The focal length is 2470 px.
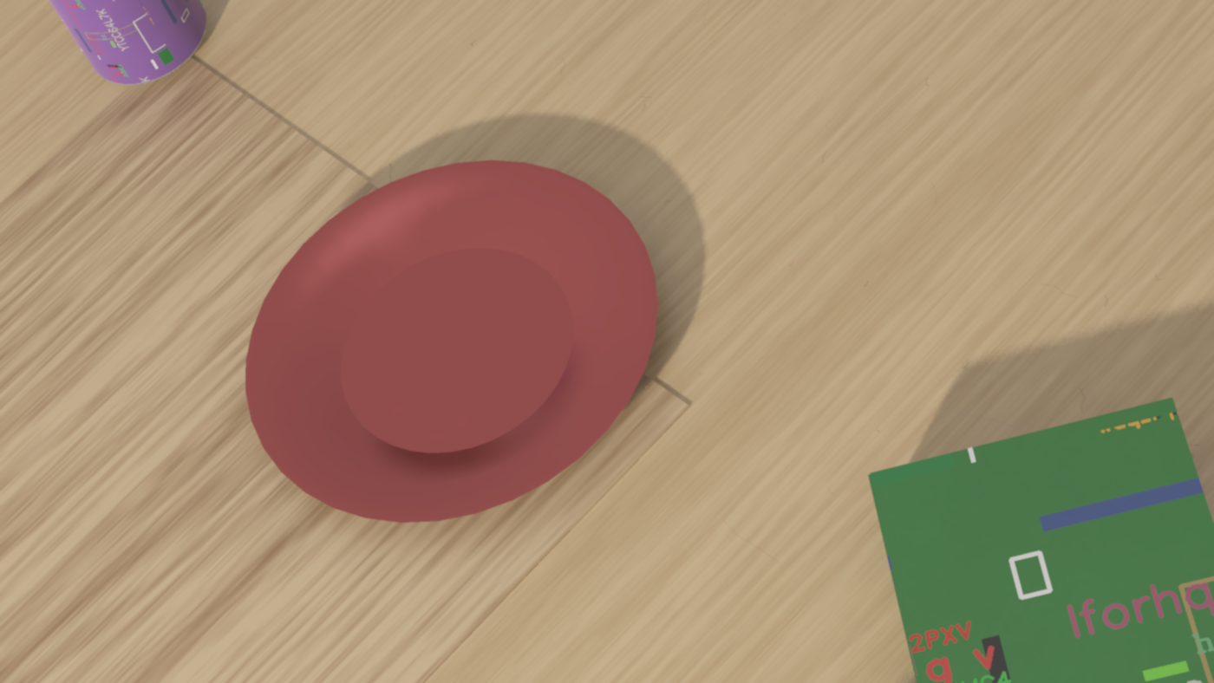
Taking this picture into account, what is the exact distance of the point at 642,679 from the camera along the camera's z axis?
3.343 feet

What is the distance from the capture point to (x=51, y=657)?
3.599 ft

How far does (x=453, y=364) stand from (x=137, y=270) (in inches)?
7.35

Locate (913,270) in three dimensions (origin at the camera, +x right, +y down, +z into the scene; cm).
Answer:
(13.6, -3.1, 109.7)

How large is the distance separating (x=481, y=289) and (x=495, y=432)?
0.080 meters

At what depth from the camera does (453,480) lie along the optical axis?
42.56 inches

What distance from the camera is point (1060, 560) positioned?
0.963 metres

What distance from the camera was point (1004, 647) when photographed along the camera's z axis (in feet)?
3.114

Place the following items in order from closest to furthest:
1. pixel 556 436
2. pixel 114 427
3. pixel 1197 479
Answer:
pixel 1197 479 < pixel 556 436 < pixel 114 427

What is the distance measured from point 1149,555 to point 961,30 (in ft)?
1.029

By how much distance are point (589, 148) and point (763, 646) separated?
0.285 metres

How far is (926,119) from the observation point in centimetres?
114.1

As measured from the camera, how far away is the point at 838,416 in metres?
1.065

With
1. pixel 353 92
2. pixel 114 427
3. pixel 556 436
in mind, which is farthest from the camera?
pixel 353 92

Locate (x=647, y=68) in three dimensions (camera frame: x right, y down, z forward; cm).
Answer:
(2.0, -13.3, 120.1)

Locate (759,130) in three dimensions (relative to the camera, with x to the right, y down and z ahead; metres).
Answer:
(0.072, -0.100, 1.162)

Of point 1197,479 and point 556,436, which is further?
point 556,436

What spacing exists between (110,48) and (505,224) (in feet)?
0.799

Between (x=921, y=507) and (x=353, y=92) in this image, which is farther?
(x=353, y=92)

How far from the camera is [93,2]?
122.1 cm

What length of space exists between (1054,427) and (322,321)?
35.3 centimetres

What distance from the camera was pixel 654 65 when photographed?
1201 millimetres
